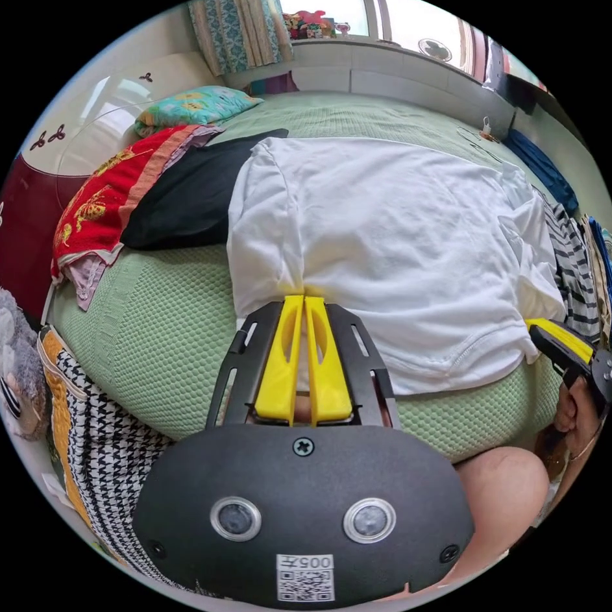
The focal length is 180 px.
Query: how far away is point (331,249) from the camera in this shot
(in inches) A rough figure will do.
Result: 6
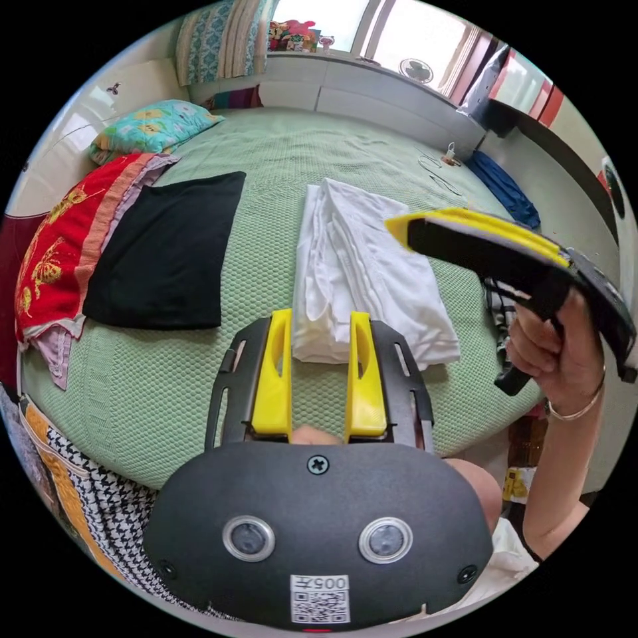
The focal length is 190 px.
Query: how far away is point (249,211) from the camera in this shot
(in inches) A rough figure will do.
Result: 10
